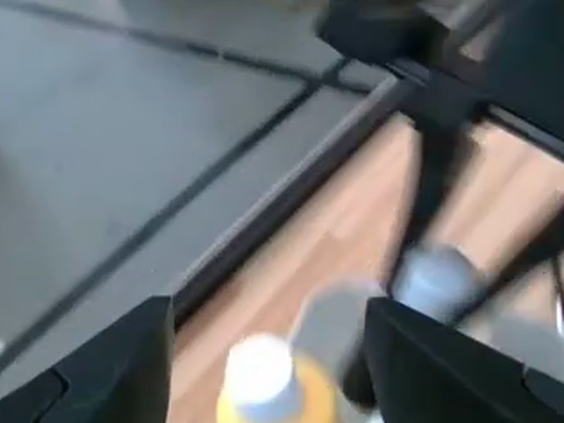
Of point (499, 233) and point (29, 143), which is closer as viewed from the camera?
point (499, 233)

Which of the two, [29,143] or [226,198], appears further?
[29,143]

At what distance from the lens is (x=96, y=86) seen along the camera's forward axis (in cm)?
261.7

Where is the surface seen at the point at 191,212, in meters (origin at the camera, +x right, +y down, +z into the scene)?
(-0.298, 0.003, 1.852)

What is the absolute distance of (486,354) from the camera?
0.265ft

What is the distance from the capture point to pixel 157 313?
95 mm

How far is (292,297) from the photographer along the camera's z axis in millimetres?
445

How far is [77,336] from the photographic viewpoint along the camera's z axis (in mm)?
1560

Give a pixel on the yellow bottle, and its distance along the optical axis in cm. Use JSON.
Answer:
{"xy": [273, 422], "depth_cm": 21.6}

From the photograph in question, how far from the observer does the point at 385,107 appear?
1.882 ft

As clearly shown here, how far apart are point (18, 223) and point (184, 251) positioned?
0.71 metres

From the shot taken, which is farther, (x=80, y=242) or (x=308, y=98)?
(x=308, y=98)

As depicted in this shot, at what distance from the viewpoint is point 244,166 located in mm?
1966

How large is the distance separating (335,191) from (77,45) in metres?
2.86

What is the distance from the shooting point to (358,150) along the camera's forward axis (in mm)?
553

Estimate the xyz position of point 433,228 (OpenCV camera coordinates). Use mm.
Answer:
(59, 7, 234)

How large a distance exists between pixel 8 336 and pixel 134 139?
93.1 centimetres

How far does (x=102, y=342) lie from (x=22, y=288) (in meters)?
1.86
